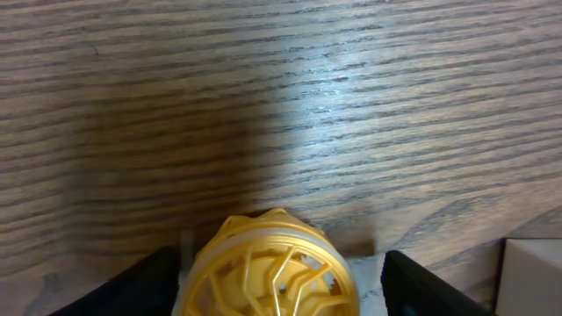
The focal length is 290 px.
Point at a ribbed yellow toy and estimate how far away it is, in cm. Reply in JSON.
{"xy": [270, 271], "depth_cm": 7.6}
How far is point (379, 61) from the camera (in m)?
0.095
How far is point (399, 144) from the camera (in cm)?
10.0
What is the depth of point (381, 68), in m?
0.096
